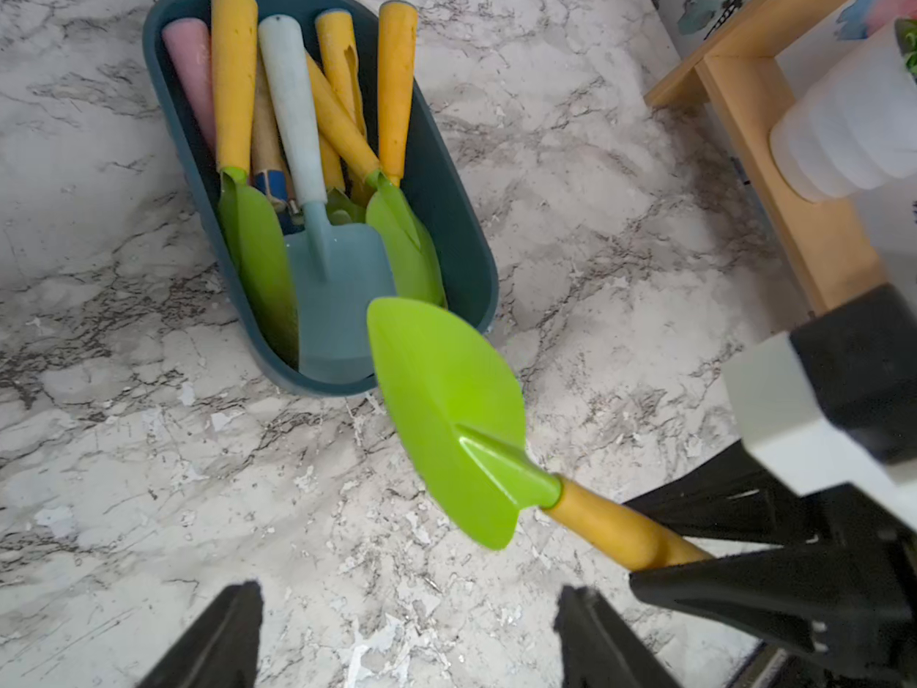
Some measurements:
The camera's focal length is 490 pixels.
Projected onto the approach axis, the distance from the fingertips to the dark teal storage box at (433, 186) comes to 29.1 centimetres.
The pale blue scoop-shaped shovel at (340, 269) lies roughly 21.4 centimetres from the fingertips.
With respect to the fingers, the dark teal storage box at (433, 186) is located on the right.
